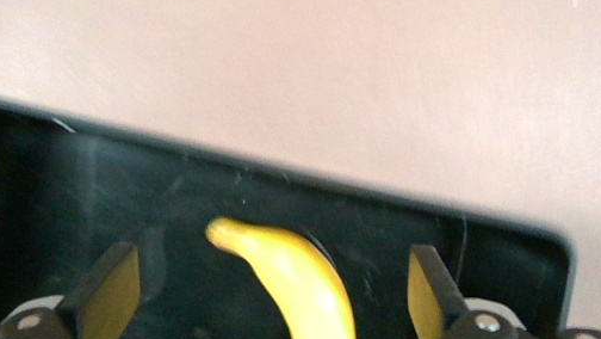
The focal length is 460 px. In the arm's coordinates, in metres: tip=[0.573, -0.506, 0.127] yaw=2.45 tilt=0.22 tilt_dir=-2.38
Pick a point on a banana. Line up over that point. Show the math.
Banana: pixel (303, 283)
Where the gripper would land: (282, 225)
Gap right in the picture ≈ 0.012 m
Gap up in the picture ≈ -0.027 m
Picture right, in the arm's axes = (cos(yaw), sin(yaw)) = (cos(2.45), sin(2.45)) = (-0.770, 0.638)
Picture up, in the arm's axes = (-sin(yaw), cos(yaw)) = (-0.638, -0.770)
Move = gap right × picture right + gap up × picture up = 0.012 × (-0.770, 0.638) + (-0.027) × (-0.638, -0.770) = (0.008, 0.028) m
Target = tip + move = (0.573, -0.506) + (0.008, 0.028) = (0.581, -0.478) m
Distance to move = √(0.008² + 0.028²) = 0.029 m
Already lined up (within 0.02 m)? 0.029 ≥ 0.02, so no
